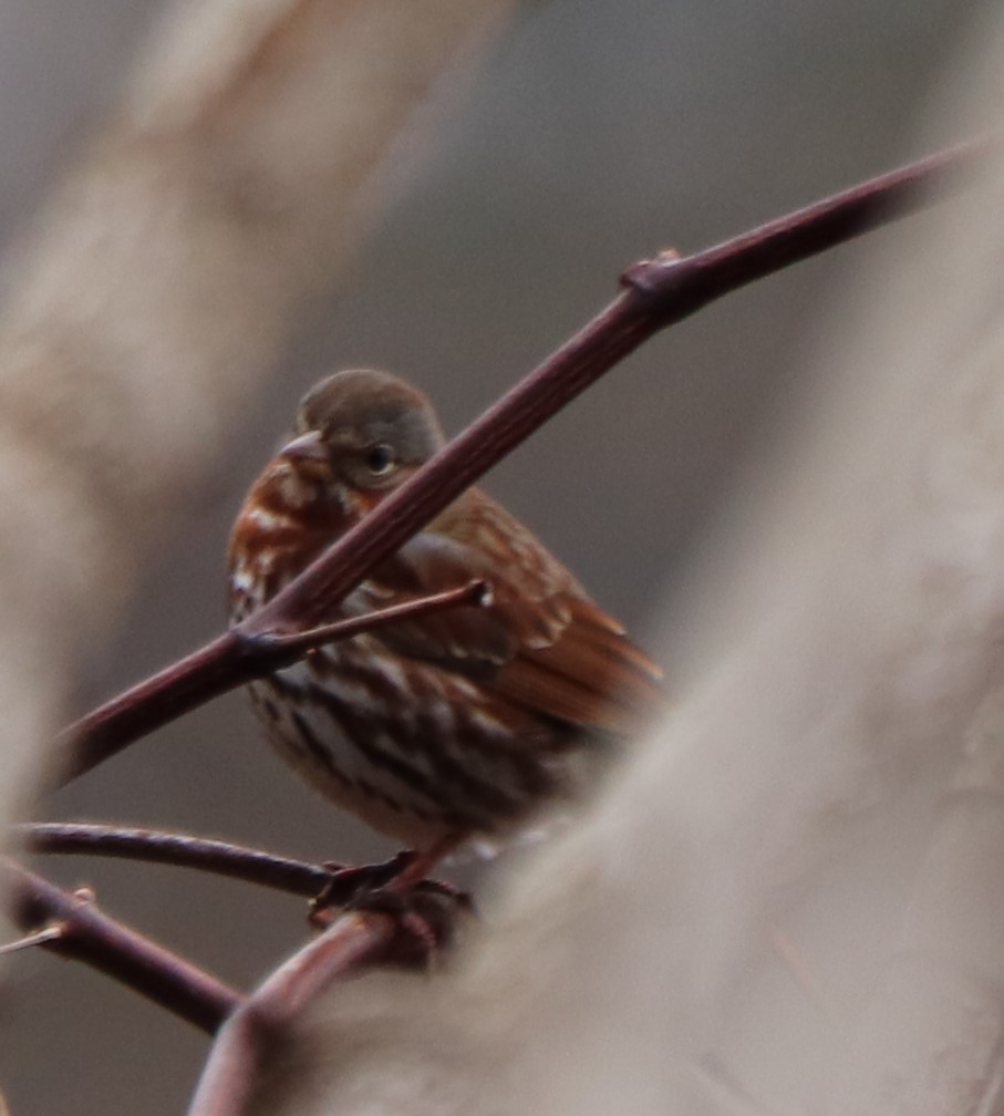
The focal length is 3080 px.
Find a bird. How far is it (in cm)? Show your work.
Position in the image: (435, 673)
Edge pixels: (298, 409), (539, 814)
Size in the image = √((539 − 298)² + (814 − 409)²) = 471 px
Physical size ≈ 9.3 cm
Depth = focal length × physical size / size in the image = 3080 × 9.3 / 471 = 60.8 cm
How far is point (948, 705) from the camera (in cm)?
30.1
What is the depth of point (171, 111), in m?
0.332
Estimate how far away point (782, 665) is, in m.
0.304
